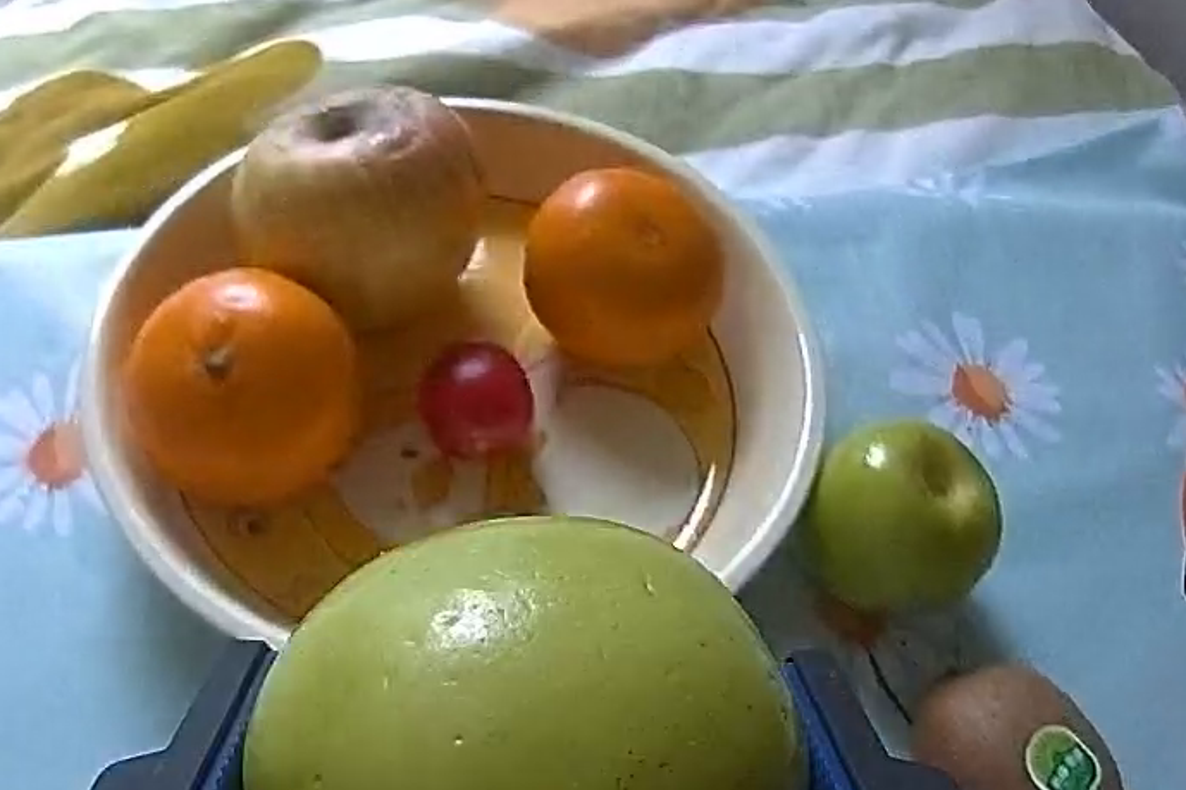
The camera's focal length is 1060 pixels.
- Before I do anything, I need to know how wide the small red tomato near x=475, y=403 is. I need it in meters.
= 0.030
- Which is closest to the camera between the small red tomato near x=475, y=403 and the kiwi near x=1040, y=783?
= kiwi
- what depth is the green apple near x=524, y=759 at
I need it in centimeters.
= 7.7
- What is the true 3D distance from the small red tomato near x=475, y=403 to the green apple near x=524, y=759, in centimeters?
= 19.9
